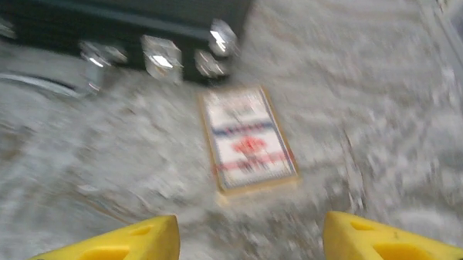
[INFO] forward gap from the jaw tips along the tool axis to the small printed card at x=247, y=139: 12.4 centimeters
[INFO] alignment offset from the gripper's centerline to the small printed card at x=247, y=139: left 0.1 centimeters, down 3.9 centimeters
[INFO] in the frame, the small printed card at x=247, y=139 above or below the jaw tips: above
